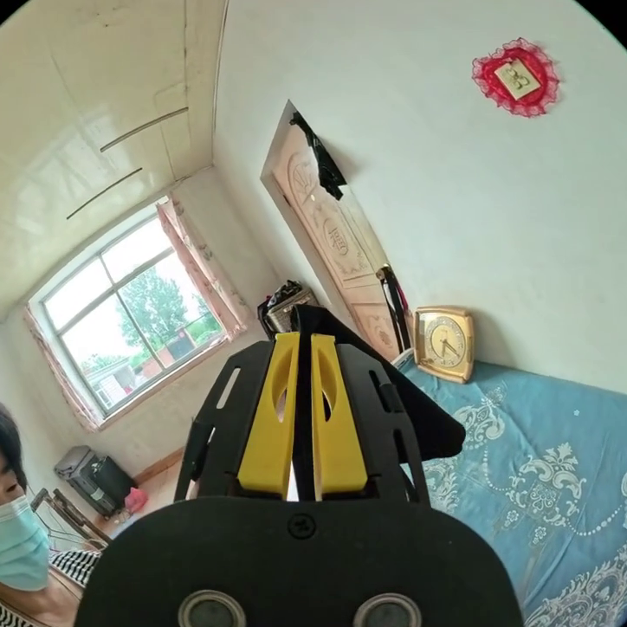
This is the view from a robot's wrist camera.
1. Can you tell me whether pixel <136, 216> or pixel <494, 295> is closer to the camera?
pixel <494, 295>
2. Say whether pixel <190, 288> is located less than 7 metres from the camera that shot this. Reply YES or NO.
YES.
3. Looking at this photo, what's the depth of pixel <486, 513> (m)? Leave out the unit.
0.43
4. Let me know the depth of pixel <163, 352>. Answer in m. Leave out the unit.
2.90
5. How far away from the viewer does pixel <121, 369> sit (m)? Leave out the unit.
2.67
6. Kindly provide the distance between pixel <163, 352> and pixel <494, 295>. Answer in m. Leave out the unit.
3.51
